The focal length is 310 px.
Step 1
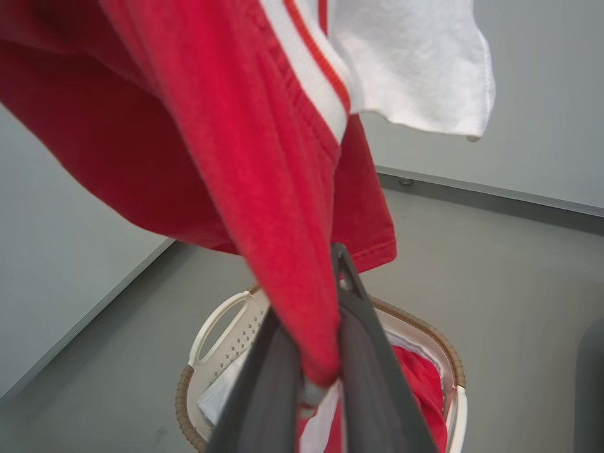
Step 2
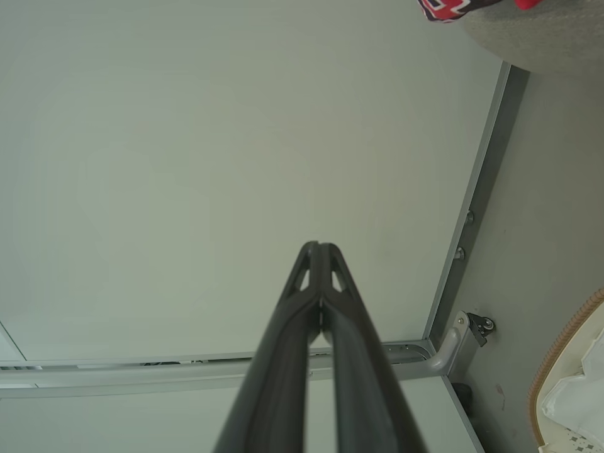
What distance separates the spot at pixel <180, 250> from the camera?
28 in.

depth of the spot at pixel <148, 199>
25 in.

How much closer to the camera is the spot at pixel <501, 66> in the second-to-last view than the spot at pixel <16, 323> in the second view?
12 in.

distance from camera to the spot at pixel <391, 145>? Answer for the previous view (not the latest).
26 in.

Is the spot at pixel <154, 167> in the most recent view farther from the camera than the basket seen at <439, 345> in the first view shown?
Yes.

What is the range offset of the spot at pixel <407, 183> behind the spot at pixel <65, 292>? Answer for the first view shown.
10 in.

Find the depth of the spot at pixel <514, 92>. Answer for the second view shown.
24 in.

